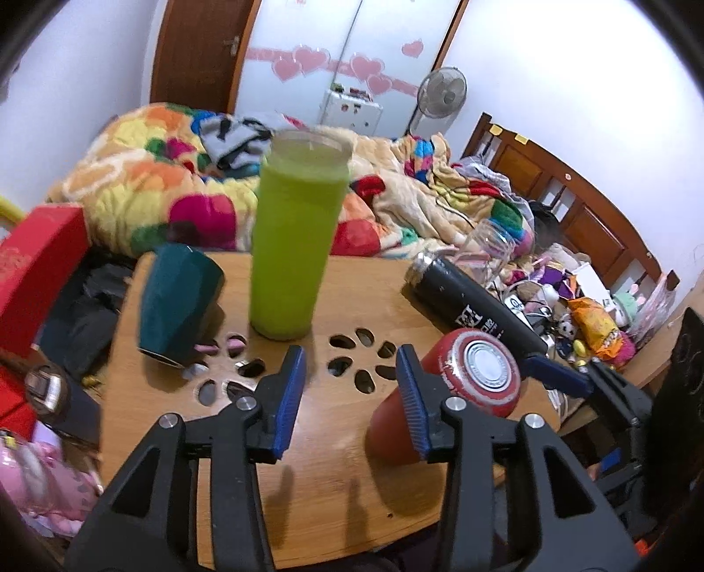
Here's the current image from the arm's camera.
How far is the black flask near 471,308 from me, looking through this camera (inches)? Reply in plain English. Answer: Maybe 11.9 inches.
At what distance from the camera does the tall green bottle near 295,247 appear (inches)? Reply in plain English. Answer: Around 7.3 inches.
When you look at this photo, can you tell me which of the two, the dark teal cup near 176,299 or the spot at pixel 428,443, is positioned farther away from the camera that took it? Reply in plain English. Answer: The dark teal cup near 176,299 is further.
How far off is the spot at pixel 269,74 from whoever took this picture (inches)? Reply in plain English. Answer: About 59.2 inches from the camera.
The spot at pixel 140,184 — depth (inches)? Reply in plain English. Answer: Depth: 14.3 inches.
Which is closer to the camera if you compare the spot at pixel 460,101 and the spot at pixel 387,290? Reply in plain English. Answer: That would be the spot at pixel 387,290.
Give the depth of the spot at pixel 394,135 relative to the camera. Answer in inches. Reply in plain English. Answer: Looks like 84.9 inches.
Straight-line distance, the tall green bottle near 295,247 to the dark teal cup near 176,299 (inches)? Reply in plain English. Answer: 4.1 inches
